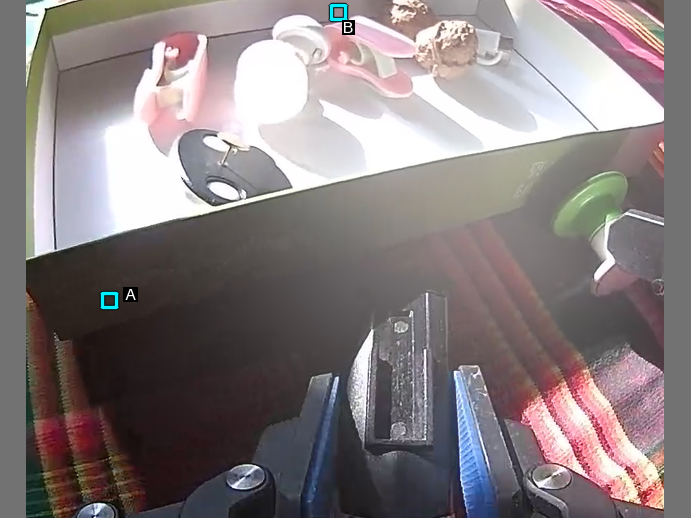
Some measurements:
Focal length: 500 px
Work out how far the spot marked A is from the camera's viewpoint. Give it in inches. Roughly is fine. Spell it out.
Five inches.
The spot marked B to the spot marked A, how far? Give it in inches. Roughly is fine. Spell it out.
Seven inches.
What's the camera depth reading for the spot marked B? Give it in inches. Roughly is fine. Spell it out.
Nine inches.
